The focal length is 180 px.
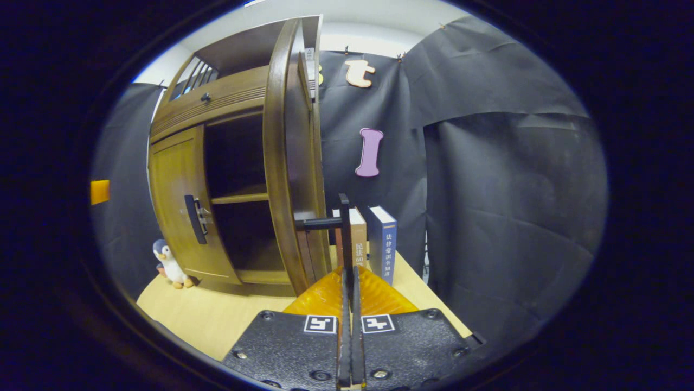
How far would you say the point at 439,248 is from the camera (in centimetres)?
86.4

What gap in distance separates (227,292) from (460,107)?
3.871 ft

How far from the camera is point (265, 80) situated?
26.9 centimetres

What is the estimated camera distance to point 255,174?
57.2 cm

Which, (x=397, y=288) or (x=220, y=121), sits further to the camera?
(x=397, y=288)

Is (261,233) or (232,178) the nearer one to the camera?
(232,178)

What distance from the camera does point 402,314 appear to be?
0.200 ft

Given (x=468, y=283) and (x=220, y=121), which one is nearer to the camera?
(x=220, y=121)

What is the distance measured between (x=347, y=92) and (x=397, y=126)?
0.390 m

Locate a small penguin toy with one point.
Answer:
(169, 264)

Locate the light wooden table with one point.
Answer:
(217, 315)

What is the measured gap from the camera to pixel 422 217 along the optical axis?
1072 millimetres

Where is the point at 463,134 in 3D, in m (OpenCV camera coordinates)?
(0.460, -0.294, 0.545)

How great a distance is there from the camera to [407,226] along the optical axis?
1.097 m

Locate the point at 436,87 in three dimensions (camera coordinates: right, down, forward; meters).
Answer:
(0.423, -0.613, 0.597)

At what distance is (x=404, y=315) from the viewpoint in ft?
0.197

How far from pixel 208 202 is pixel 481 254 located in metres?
0.893

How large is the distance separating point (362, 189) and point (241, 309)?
90.4 centimetres

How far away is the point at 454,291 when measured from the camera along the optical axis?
2.017 ft
